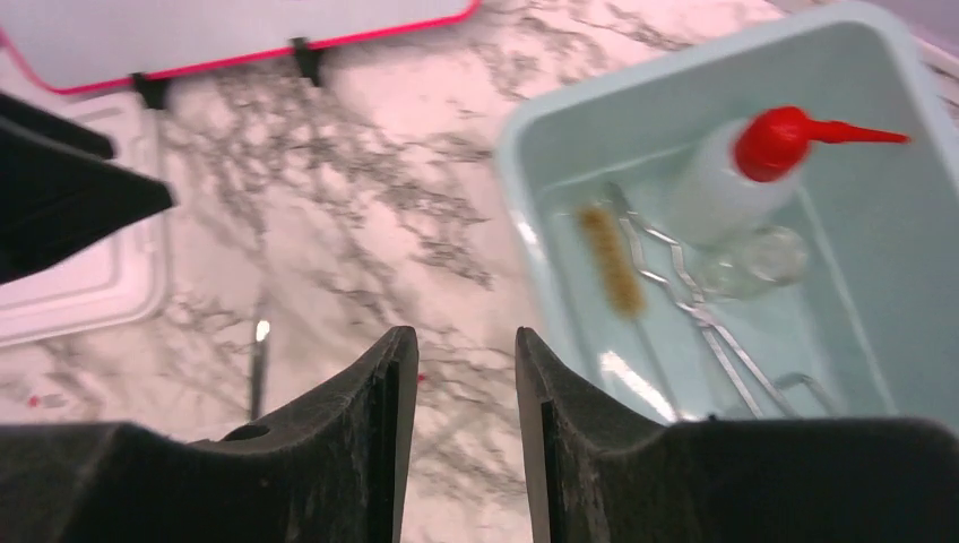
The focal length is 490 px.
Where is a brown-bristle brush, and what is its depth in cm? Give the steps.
Pixel: (597, 221)
Opposite edges: (591, 206), (633, 317)
Size in the image = sqrt((633 - 591)^2 + (317 - 206)^2) = 119 px
Physical size ≈ 9.1 cm
Distance = focal length * physical size / size in the image = 490 * 9.1 / 119 = 37.5 cm
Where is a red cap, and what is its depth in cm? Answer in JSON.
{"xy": [770, 147], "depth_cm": 24.3}
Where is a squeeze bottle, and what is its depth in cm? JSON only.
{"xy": [741, 178], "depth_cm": 27.2}
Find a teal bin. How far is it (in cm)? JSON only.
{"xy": [857, 328], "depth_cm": 31.7}
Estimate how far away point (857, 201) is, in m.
0.29
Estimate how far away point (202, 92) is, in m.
0.46
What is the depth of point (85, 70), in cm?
43.4
